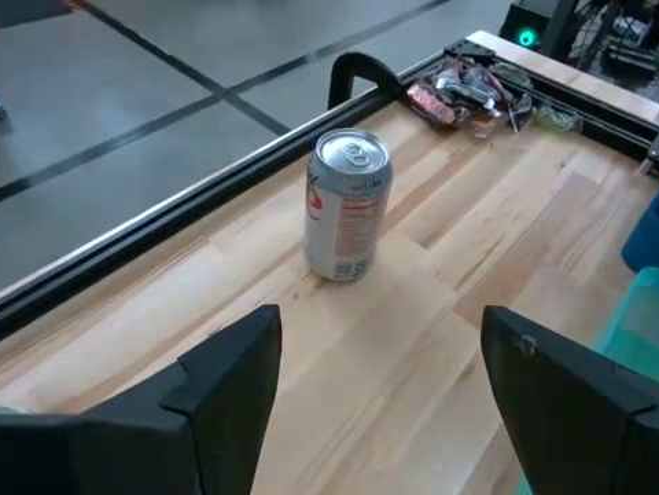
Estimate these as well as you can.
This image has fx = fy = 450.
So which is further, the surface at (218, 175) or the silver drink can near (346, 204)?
surface at (218, 175)

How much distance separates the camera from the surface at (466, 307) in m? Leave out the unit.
0.394

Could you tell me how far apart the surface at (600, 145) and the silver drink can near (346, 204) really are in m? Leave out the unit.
0.451

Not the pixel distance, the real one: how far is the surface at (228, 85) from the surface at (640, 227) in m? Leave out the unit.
2.190

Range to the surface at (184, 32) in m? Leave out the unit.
2.660

